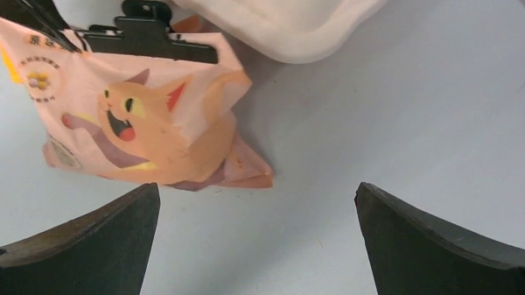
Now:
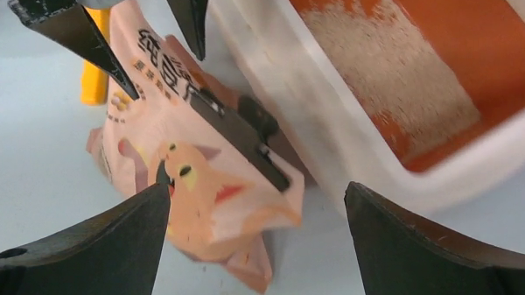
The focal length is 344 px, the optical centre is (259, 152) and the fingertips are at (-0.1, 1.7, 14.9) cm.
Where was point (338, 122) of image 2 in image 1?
out of view
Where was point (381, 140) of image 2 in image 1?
out of view
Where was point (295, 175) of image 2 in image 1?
[213, 38]
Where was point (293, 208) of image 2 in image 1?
[232, 68]
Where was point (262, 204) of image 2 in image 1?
[208, 83]
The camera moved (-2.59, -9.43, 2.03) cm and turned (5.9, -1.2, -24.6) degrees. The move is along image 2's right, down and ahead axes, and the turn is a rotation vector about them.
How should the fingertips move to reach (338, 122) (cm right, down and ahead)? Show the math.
Same point in image 1: out of view, so can't triangulate
Depth ≈ 27.0 cm
Right of the camera = (x - centre x) · depth / focal length = (338 - 259) · 27.0 / 344 = 6.2 cm
Down from the camera = (y - centre y) · depth / focal length = (122 - 152) · 27.0 / 344 = -2.4 cm
Offset = (right, down, depth) - fingertips = (6.2, -2.4, 27.0) - (-0.1, 1.7, 14.9) = (6.3, -4.1, 12.1) cm
Between the fingers? no
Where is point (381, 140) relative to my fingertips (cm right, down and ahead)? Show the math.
Same point in image 1: out of view, so can't triangulate
Depth ≈ 24.9 cm
Right of the camera = (x - centre x) · depth / focal length = (381 - 259) · 24.9 / 344 = 8.8 cm
Down from the camera = (y - centre y) · depth / focal length = (140 - 152) · 24.9 / 344 = -0.9 cm
Offset = (right, down, depth) - fingertips = (8.8, -0.9, 24.9) - (-0.1, 1.7, 14.9) = (8.9, -2.6, 10.0) cm
Between the fingers? no
